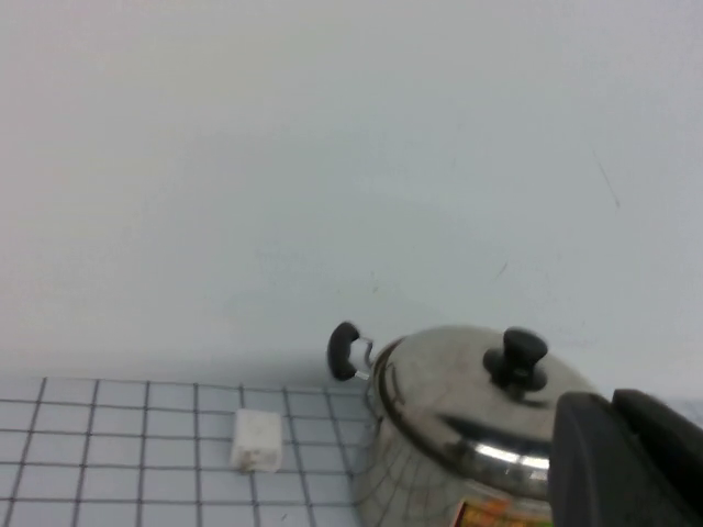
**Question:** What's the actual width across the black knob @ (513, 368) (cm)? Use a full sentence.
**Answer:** The width of the black knob @ (513, 368) is 4.4 centimeters.

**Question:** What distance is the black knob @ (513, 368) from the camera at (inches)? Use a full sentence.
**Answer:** Looking through the camera, the black knob @ (513, 368) is about 20.9 inches away.

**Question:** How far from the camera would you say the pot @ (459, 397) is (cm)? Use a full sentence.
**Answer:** The depth of the pot @ (459, 397) is 51.6 centimeters.

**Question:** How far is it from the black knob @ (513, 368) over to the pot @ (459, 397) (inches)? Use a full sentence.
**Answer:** From the black knob @ (513, 368) to the pot @ (459, 397) it is 2.1 inches.

